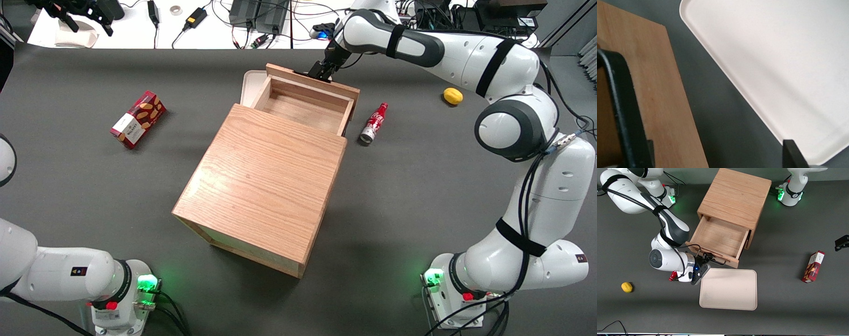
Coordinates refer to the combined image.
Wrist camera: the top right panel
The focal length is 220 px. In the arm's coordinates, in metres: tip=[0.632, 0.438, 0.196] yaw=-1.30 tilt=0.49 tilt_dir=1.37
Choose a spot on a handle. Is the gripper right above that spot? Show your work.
Handle: pixel (625, 119)
Where the gripper would land: (781, 112)
Offset right in the picture ~ -0.025 m
Offset up in the picture ~ 0.023 m (measured in the arm's xy plane; from this camera angle, the point appears below the landing spot)
Picture right, in the arm's axes = (cos(yaw), sin(yaw)) = (cos(-1.30), sin(-1.30)) = (0.267, -0.964)
Picture up, in the arm's axes = (-sin(yaw), cos(yaw)) = (0.964, 0.267)
Move = offset right * picture right + offset up * picture up = -0.025 * (0.267, -0.964) + 0.023 * (0.964, 0.267) = (0.015, 0.030) m
Goal = tip + move = (0.632, 0.438) + (0.015, 0.030) = (0.647, 0.468) m
Length of the move = sqrt(0.015**2 + 0.030**2) = 0.034 m
Lined up (within 0.02 m)? 0.034 >= 0.02, so no
